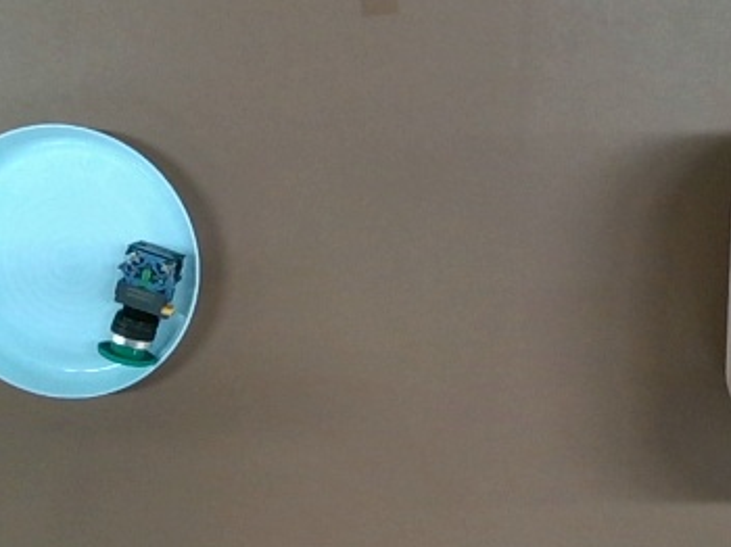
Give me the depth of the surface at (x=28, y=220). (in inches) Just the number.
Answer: 21.7
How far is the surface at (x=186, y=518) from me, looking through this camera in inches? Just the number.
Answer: 23.1
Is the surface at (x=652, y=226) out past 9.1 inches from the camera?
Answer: Yes
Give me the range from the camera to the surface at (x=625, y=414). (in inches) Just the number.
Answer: 22.0
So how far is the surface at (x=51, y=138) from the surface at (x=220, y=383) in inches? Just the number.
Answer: 7.9
